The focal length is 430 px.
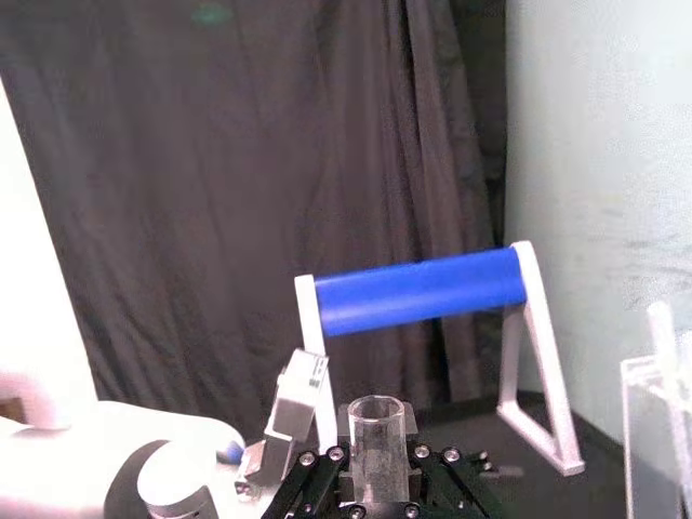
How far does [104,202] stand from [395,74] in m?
0.889

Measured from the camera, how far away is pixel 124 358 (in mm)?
1260

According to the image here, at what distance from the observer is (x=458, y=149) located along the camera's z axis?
82.4 cm

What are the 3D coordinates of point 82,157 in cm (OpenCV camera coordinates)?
(-76.7, -31.3, 120.9)

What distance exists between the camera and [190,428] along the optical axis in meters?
0.373

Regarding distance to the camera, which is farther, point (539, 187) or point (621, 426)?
point (539, 187)

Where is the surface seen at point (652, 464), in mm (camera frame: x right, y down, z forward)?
(254, 167, 355)

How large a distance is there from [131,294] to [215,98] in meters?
0.610

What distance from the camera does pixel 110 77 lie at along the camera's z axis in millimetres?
1172

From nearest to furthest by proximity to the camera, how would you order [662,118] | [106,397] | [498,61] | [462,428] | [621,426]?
[462,428], [662,118], [621,426], [498,61], [106,397]

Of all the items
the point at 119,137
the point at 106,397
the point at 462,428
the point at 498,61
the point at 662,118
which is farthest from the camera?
the point at 106,397

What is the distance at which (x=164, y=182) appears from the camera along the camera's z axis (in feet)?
3.893

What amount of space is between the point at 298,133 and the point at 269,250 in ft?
1.058

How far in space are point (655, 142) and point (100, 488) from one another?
92.3 cm

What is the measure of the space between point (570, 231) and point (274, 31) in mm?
902

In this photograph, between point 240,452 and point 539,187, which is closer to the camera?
point 240,452

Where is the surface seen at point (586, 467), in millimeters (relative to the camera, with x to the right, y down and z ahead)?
(285, 243, 509)

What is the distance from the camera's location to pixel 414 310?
50.5 cm

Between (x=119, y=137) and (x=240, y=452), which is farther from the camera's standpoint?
(x=119, y=137)

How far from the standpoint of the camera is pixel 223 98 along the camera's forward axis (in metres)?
1.140

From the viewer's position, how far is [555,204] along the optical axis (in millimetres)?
1047

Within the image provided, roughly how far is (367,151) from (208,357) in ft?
2.398

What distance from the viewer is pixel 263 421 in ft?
4.013
